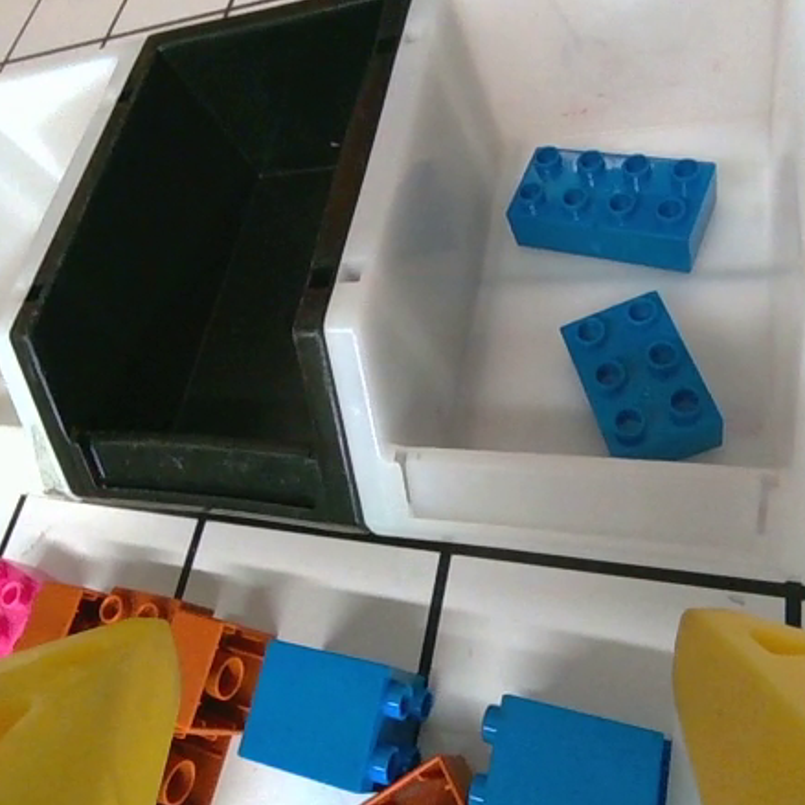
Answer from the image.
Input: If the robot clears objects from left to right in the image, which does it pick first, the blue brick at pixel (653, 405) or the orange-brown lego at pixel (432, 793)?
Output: the orange-brown lego
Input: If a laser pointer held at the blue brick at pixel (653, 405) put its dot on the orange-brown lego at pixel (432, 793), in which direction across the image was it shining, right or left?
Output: left
